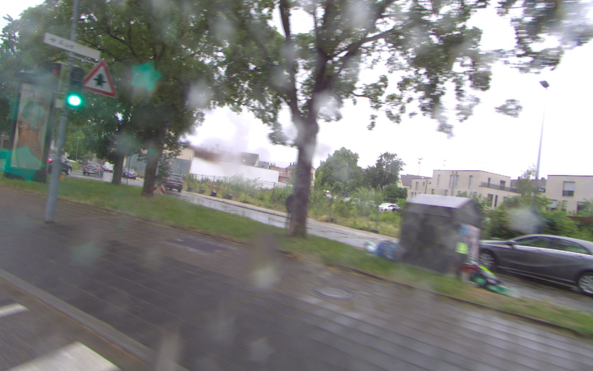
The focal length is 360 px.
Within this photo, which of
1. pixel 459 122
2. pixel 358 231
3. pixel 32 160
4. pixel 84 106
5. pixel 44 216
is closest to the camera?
pixel 459 122

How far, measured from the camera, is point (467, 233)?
7900mm

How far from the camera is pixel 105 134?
2295 cm

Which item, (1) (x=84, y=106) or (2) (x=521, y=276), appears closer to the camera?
(2) (x=521, y=276)

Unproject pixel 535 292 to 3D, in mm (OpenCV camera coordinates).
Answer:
(5826, 2521, 8837)

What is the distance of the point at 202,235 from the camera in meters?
8.22

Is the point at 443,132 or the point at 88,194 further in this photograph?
the point at 88,194

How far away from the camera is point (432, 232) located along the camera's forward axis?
7.64 m

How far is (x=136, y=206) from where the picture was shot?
1141cm

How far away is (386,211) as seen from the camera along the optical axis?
4293cm

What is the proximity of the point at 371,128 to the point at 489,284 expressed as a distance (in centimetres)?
752

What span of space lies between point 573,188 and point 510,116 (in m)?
63.6

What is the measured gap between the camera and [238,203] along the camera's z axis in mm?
29398

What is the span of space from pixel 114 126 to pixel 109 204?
11.9 meters

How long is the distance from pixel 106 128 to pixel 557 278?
915 inches

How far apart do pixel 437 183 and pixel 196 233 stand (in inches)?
2906

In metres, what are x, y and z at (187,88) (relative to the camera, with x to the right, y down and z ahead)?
(-3.83, -3.29, 12.67)

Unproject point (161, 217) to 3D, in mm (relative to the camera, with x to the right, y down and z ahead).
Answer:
(-3586, 814, 9548)

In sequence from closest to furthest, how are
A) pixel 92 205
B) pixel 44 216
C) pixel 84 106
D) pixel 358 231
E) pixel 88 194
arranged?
pixel 44 216, pixel 92 205, pixel 88 194, pixel 358 231, pixel 84 106

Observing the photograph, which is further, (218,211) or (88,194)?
(218,211)

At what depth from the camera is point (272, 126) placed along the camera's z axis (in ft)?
42.7

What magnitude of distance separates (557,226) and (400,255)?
400 inches

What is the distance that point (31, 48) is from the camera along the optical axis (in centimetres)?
1305
